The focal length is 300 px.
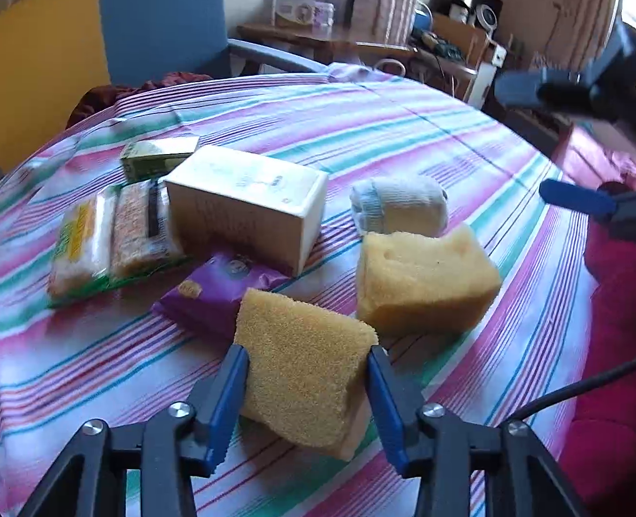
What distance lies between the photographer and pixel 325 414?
106 mm

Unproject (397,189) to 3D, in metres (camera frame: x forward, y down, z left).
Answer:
(0.206, -0.050, -0.057)

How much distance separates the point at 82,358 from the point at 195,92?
372 millimetres

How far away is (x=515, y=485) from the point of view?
44mm

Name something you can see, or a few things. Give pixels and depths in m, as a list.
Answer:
- round worktop (409, 126): 0.395 m

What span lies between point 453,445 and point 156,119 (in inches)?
15.25

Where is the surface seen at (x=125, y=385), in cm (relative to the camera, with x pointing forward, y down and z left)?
(12.7, 6.7, 10.3)

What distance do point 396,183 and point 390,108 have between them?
11.71 inches

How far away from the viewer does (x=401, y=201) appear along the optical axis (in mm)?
200

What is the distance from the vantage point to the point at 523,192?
335mm

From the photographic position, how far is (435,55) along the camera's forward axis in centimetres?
130.4

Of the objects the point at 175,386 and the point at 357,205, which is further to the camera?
the point at 357,205

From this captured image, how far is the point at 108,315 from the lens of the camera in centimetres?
15.1

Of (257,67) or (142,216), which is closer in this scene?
(142,216)

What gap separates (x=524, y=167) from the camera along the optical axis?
1.320ft

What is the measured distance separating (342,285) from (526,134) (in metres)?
2.616

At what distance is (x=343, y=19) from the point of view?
3.800ft

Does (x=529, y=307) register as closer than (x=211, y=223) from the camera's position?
No
